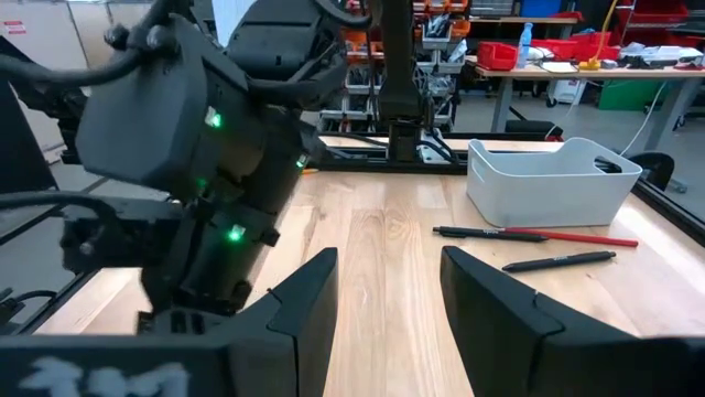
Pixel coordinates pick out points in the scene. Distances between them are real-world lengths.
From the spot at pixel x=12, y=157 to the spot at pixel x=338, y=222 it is 265.9 centimeters.
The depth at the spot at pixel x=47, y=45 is 268.0 centimeters.
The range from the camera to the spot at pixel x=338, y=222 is 49.4 centimeters.
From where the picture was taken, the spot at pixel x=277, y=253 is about 43.1 centimeters away.
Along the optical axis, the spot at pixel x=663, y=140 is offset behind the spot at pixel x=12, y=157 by 44.1 centimeters.
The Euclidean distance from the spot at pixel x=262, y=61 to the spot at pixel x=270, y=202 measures 8.9 centimeters.
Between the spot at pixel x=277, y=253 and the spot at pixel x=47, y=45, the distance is 340.4 centimeters.
